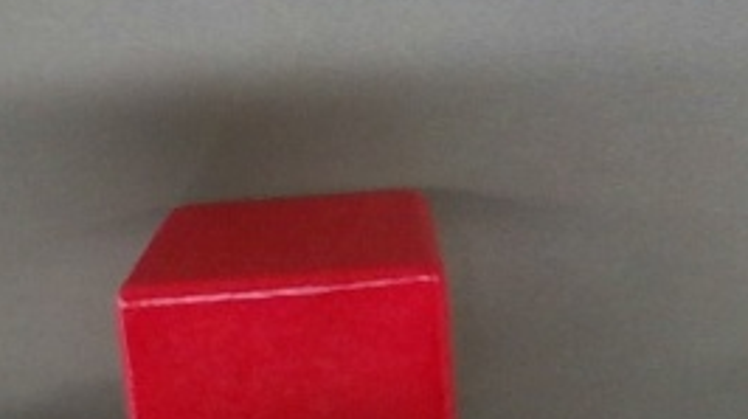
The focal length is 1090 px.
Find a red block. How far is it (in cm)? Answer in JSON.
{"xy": [285, 321], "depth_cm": 15.7}
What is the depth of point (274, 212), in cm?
19.5
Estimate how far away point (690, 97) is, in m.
0.203
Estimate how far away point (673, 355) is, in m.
0.210
